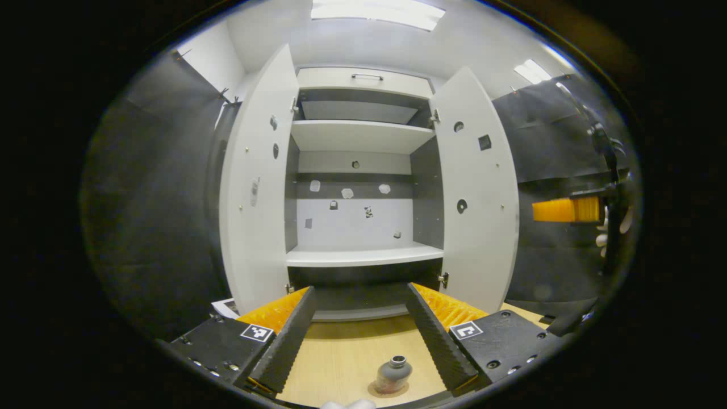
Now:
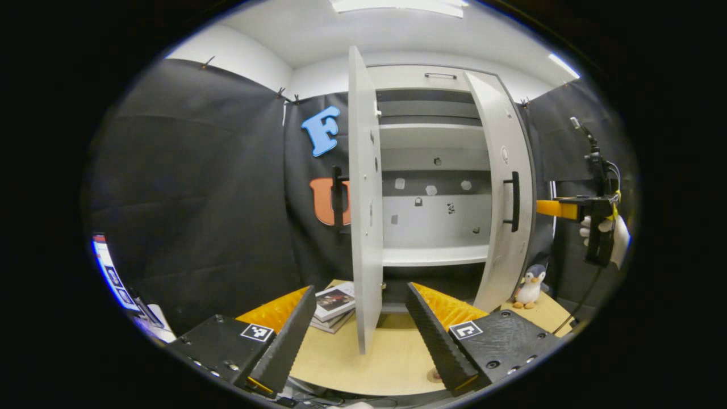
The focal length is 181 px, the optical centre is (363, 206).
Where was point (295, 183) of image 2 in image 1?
[217, 185]
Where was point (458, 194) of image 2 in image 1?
[376, 198]
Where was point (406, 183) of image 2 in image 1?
[321, 185]
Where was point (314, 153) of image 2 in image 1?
hidden
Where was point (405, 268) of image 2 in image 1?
[322, 276]
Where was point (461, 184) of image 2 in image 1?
[379, 187]
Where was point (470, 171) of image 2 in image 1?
[390, 174]
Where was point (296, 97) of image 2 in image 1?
[236, 99]
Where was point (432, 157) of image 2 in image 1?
[350, 160]
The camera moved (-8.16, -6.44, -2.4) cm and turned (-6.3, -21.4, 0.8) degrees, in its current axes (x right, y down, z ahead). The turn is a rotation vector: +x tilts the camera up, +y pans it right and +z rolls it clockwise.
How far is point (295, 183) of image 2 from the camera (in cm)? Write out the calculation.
Same point in image 1: (217, 185)
Lens distortion: too large to triangulate
Estimated depth ≈ 101.1 cm
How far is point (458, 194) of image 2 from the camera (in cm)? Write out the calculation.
Same point in image 1: (376, 198)
Lens distortion: too large to triangulate
Estimated depth ≈ 68.0 cm
